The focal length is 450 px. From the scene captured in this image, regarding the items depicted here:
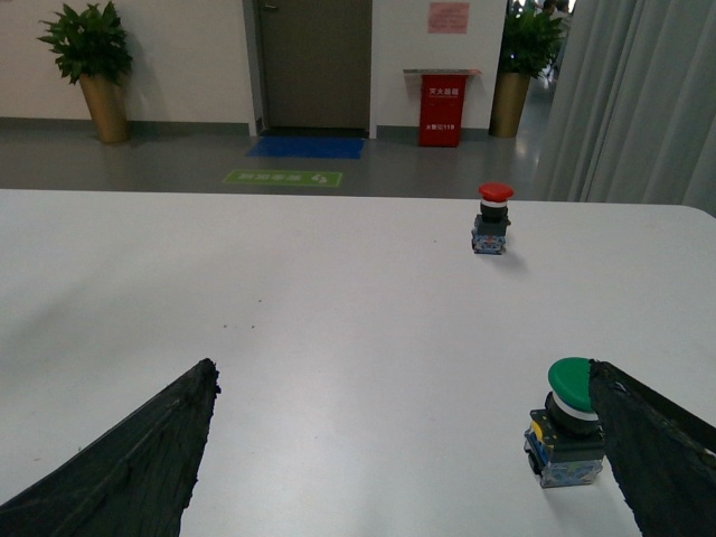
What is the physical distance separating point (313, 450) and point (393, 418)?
5.9 centimetres

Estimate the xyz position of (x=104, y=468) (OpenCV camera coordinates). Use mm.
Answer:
(-38, 29, 65)

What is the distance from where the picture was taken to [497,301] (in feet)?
1.416

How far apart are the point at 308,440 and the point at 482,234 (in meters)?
0.312

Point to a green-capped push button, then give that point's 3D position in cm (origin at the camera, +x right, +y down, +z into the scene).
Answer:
[571, 425], at (11.3, 8.1, 23.7)

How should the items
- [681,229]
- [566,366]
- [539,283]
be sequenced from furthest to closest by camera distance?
[681,229] > [539,283] > [566,366]

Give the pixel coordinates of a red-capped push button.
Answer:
(492, 218)

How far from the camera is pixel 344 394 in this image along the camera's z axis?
32.7cm

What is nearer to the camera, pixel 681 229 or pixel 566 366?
pixel 566 366

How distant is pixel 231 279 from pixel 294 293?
76 mm

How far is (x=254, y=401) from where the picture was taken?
32.1cm

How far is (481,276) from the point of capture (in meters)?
0.470

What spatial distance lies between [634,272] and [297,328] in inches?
14.58

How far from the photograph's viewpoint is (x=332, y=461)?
279 millimetres

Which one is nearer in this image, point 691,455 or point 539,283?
point 691,455

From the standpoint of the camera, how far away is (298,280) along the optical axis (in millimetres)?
464

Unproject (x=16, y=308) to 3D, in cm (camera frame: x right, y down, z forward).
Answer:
(-32.6, 3.2, 41.9)

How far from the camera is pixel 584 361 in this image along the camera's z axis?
0.245 metres

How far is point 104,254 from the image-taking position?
20.21 inches
